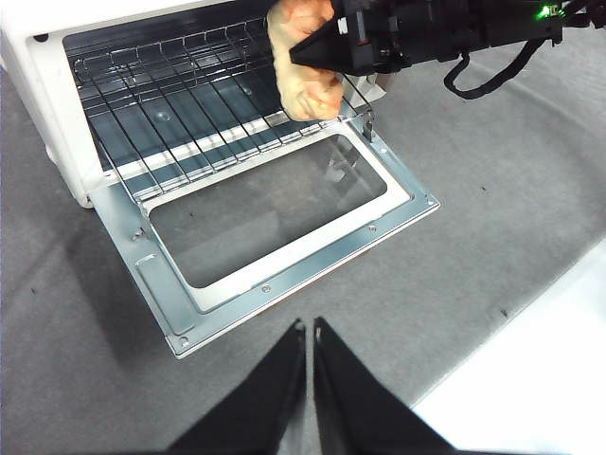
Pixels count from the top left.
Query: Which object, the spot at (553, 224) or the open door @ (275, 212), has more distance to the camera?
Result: spot at (553, 224)
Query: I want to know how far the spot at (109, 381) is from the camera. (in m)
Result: 0.335
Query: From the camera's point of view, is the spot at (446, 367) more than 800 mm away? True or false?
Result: False.
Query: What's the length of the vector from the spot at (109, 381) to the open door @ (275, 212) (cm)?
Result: 21.1
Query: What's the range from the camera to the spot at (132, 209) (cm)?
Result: 36.5
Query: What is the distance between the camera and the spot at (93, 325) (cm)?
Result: 35.3
